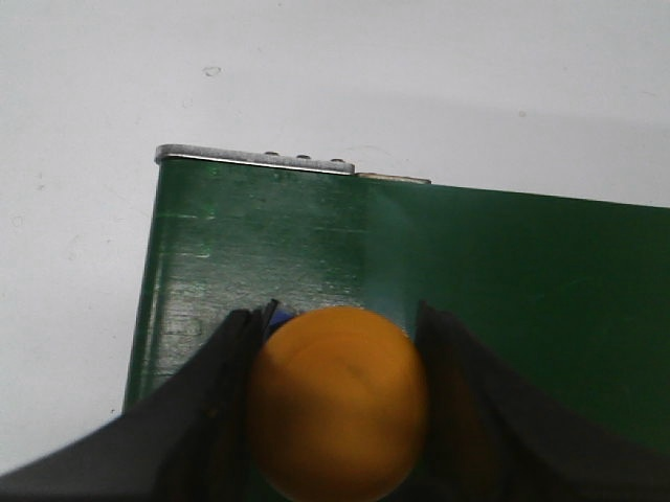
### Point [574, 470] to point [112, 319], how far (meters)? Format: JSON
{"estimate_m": 0.237}

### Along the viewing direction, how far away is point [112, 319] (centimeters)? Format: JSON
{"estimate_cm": 25.4}

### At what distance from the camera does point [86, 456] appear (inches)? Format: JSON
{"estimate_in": 2.5}

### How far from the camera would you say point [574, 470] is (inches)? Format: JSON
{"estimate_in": 2.4}

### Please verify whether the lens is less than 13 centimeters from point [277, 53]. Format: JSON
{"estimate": false}

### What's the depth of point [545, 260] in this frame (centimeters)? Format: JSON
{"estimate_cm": 21.4}

